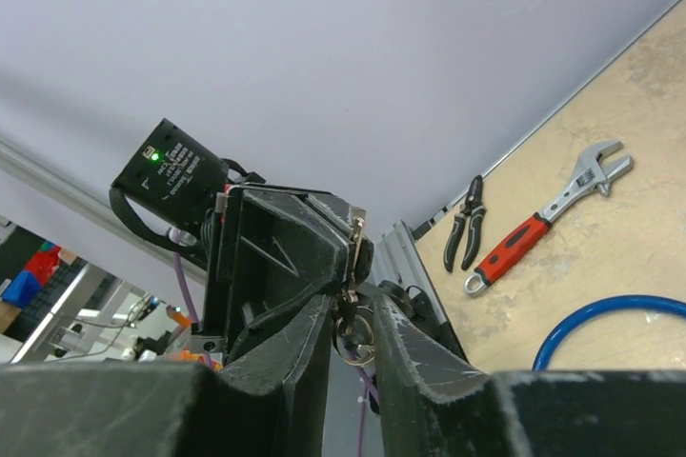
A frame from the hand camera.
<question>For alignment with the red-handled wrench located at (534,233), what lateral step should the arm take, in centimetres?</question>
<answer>Something like 21.9 centimetres to the right.</answer>
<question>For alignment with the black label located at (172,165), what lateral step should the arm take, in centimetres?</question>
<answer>Something like 10.8 centimetres to the left.</answer>
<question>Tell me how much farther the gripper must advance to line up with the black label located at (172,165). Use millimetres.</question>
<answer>It's 118 millimetres.</answer>
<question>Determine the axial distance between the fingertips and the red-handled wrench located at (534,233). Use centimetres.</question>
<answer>The red-handled wrench located at (534,233) is 26.0 centimetres ahead.</answer>
